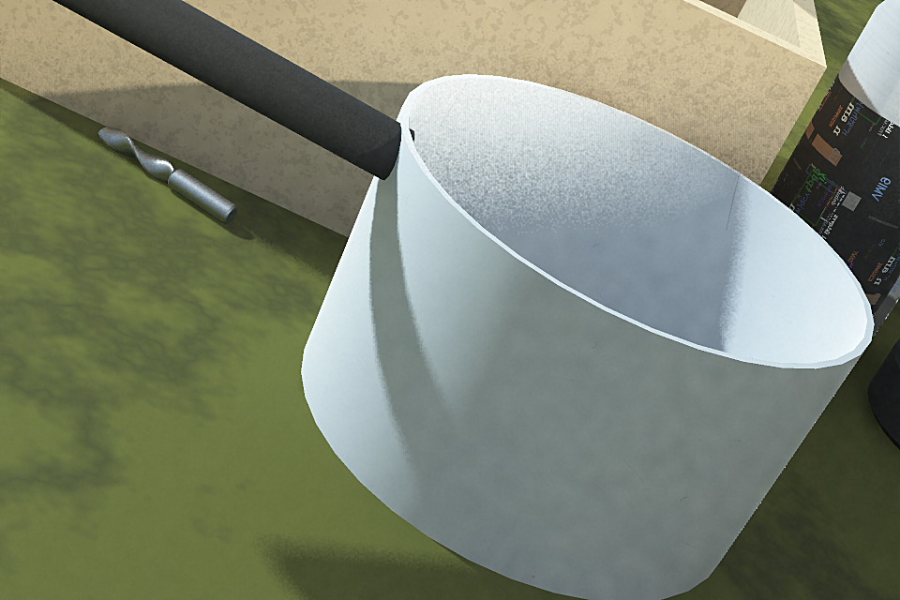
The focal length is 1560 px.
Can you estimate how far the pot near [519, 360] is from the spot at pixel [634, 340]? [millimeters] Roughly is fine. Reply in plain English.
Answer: I get 40 millimeters.
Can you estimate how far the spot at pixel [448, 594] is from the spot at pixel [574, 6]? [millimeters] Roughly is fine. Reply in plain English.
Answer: I get 271 millimeters.
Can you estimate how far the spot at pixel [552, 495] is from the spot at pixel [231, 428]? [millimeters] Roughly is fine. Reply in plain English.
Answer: I get 122 millimeters.
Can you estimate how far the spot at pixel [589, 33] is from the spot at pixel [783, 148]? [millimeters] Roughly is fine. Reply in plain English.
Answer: I get 488 millimeters.
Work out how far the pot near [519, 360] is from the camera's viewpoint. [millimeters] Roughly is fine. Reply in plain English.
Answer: The camera is 532 millimeters from the pot near [519, 360].
